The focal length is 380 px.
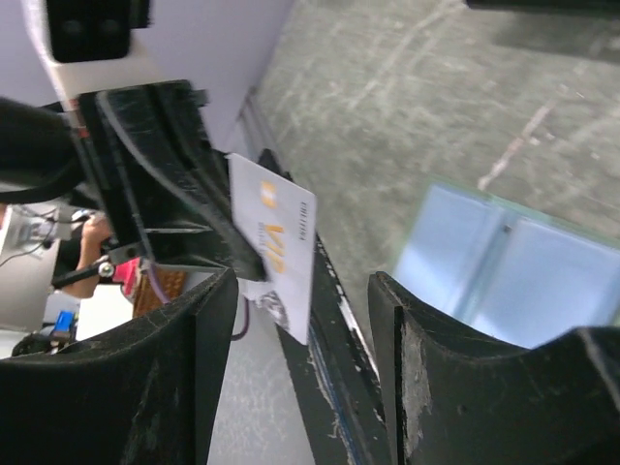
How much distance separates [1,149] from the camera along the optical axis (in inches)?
8.28

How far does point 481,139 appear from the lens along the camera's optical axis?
0.848 feet

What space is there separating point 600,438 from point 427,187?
0.272 m

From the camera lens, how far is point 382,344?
0.120m

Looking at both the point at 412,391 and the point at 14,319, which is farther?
the point at 14,319

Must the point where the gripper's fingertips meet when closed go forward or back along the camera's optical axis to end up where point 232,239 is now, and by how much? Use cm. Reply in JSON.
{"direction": "forward", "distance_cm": 3.7}

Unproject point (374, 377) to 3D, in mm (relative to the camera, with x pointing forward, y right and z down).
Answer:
(303, 46, 118)

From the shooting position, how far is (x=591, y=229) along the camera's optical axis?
19.2cm

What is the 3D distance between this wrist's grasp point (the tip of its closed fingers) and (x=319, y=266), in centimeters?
25.2

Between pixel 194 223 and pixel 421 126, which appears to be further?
pixel 421 126

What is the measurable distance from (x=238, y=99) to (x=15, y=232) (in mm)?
618

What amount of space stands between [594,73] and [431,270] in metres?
0.149

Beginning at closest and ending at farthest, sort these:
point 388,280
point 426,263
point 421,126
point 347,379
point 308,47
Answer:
point 388,280, point 426,263, point 421,126, point 347,379, point 308,47

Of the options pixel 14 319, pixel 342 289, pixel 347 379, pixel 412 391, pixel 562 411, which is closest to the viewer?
pixel 562 411

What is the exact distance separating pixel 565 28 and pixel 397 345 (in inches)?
9.12

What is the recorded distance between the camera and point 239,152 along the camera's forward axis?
69.1cm

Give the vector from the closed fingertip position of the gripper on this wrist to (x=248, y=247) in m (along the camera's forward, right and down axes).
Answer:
(0.035, -0.030, -0.008)

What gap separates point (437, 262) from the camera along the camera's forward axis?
0.267 m

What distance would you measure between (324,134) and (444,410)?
16.11 inches

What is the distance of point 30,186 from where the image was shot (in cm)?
22.6

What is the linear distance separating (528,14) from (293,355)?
14.06 inches

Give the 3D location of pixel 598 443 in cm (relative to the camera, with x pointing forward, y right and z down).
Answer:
(3.3, 2.5, 1.9)

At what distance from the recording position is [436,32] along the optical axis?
12.41 inches

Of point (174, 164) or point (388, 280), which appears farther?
point (174, 164)

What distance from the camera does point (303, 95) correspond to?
0.510 metres

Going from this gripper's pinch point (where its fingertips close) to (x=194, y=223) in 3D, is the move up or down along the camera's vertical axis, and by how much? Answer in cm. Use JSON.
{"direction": "up", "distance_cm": 2.0}

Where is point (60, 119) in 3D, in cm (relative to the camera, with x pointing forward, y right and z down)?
(22.7, -15.5, -6.6)
